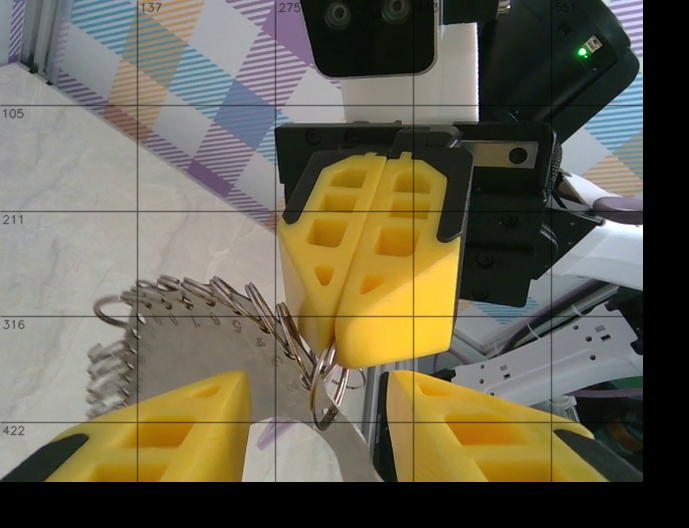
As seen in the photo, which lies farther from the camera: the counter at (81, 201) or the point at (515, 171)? The counter at (81, 201).
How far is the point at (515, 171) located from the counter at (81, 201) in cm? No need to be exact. Approximately 54 cm.
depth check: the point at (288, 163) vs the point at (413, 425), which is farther The point at (288, 163).
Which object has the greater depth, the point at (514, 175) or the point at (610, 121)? The point at (610, 121).
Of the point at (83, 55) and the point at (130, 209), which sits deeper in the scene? The point at (83, 55).
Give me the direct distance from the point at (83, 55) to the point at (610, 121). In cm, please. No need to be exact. Approximately 83 cm.
